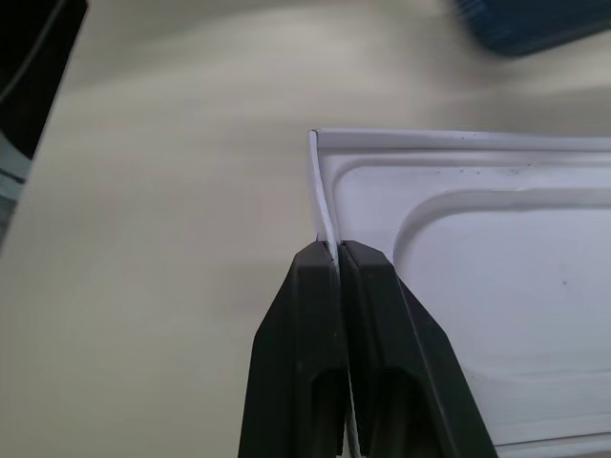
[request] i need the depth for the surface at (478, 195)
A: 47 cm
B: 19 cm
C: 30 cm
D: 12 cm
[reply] D
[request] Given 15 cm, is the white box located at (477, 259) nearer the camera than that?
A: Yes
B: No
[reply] A
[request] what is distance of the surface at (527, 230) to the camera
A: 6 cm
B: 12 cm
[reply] B
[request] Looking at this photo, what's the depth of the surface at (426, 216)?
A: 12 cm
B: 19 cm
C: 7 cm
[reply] A
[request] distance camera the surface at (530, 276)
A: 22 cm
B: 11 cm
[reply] B
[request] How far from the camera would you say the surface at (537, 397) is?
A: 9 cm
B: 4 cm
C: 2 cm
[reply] A
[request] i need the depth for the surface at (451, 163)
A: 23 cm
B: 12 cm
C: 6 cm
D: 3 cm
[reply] B
